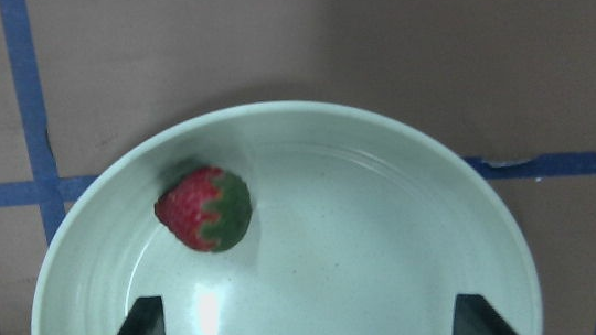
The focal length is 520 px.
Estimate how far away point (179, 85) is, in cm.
19.4
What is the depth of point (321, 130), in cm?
18.2
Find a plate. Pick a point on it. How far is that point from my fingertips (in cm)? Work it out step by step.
Where the fingertips would meet: at (308, 309), depth ≈ 15.9 cm
Plate: at (310, 330), depth ≈ 21.9 cm
Ahead = object depth - fingertip depth = 21.9 - 15.9 = 6.0 cm
Right of the fingertips ≈ 0.5 cm
Down from the fingertips ≈ 2.3 cm
Distance = √(ahead² + right² + down²) = √(6.0² + 0.5² + 2.3²) = 6.4 cm
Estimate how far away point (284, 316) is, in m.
0.217
